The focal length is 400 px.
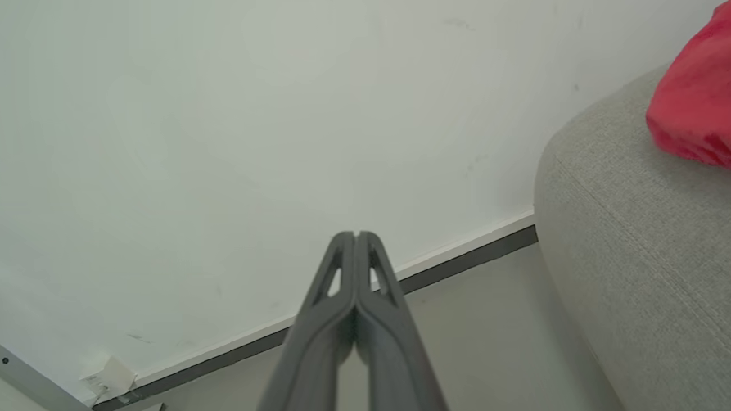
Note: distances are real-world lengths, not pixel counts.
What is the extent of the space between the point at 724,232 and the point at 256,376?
0.86 meters

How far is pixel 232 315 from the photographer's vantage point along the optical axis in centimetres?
86.6

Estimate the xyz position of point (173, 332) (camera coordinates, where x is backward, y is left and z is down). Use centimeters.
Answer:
(-89.5, 44.3, 29.1)

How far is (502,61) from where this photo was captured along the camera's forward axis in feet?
1.98

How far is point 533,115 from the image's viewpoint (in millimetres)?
646

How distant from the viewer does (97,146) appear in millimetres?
671

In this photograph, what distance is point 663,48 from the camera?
59.4cm

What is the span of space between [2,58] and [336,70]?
52.1 centimetres

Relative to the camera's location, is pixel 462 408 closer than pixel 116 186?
Yes

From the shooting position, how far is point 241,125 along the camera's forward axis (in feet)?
2.15

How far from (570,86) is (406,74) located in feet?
0.84

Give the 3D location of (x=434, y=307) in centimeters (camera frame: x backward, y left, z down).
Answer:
(-77.3, -13.1, 19.8)

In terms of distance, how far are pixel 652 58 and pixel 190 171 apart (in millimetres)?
761

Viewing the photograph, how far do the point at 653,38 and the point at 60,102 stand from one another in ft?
3.03

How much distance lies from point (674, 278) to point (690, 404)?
72 millimetres

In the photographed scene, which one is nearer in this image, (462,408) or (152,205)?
(462,408)

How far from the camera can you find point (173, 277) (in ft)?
2.67

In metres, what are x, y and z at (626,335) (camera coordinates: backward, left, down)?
(-0.277, -0.184, 0.091)

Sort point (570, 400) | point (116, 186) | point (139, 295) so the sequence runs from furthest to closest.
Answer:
point (139, 295) > point (116, 186) > point (570, 400)

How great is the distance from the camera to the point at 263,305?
0.85 meters

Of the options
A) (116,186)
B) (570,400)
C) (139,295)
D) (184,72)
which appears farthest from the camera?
(139,295)

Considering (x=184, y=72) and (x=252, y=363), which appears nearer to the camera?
(x=184, y=72)

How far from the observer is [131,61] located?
60.4 cm
